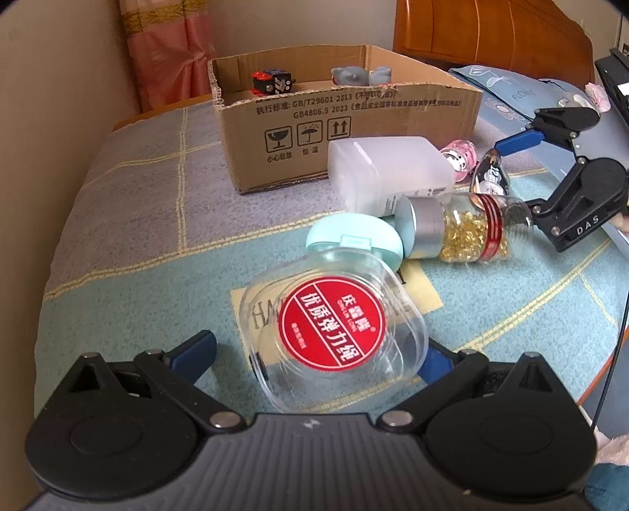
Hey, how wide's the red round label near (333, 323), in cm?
Approximately 4 centimeters

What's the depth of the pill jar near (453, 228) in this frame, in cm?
Approximately 16 centimeters

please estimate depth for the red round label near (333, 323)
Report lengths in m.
Approximately 0.12 meters

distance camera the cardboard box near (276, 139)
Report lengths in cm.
Approximately 20 centimeters

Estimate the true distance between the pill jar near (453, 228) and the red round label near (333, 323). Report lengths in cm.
Approximately 10 centimeters

